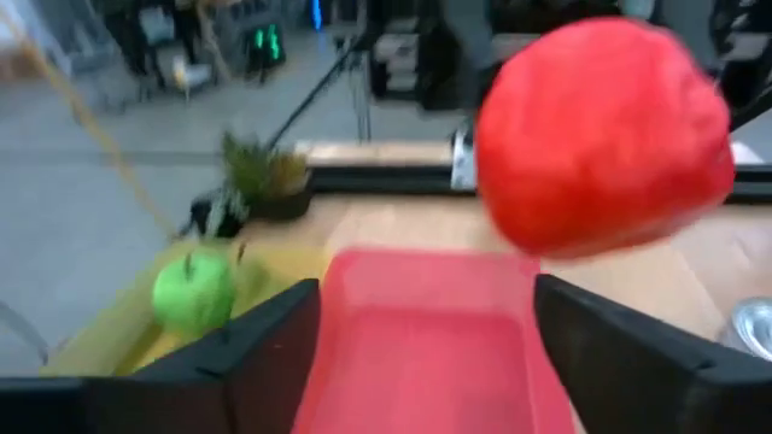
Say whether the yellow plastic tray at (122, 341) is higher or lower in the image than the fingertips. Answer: Lower
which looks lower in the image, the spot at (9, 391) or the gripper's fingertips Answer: The spot at (9, 391)
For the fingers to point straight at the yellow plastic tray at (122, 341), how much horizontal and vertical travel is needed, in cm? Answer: left by 25.1 and down by 16.6
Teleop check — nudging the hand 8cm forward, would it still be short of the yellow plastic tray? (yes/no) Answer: Yes
